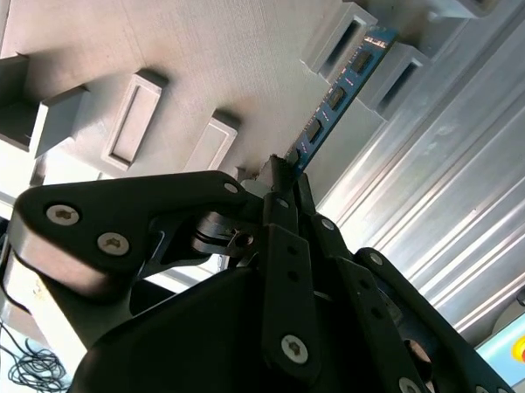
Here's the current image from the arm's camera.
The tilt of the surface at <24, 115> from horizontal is 86°.
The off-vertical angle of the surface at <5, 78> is 4°.
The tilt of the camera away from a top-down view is 29°.
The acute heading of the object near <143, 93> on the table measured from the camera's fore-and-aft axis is 32°.
